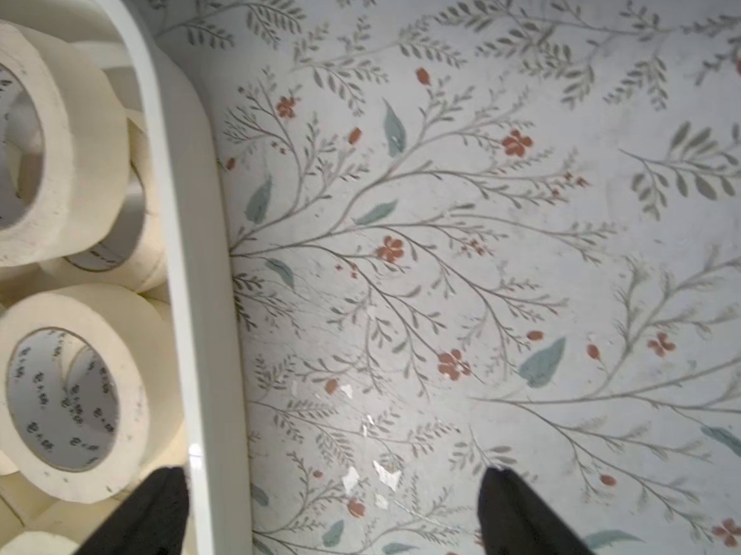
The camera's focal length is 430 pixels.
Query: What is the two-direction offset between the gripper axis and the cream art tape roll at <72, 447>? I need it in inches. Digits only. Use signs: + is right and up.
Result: [-6.6, -5.4]
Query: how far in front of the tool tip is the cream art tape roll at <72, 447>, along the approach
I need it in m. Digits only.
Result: 0.125
